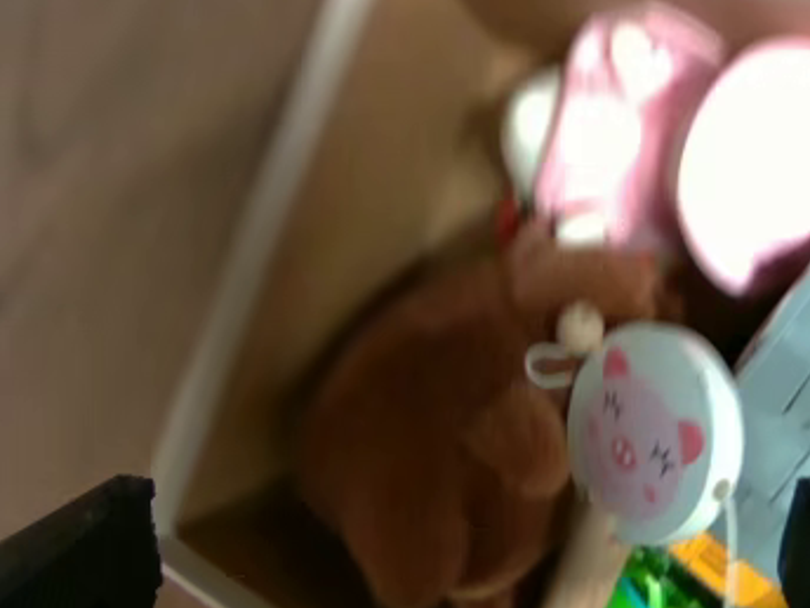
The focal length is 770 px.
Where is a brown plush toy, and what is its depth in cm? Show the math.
Position in the image: (434, 434)
Edges: (377, 600), (539, 231)
Size in pixels = √((539 − 377)² + (600 − 231)²) = 403 px
True size ≈ 10.7 cm
Distance from the camera = focal length × true size / size in pixels = 770 × 10.7 / 403 = 20.4 cm
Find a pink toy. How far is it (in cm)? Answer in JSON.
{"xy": [785, 149], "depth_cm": 20.0}
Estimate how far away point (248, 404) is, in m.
0.222
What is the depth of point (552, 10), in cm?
23.8
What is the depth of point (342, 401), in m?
0.213
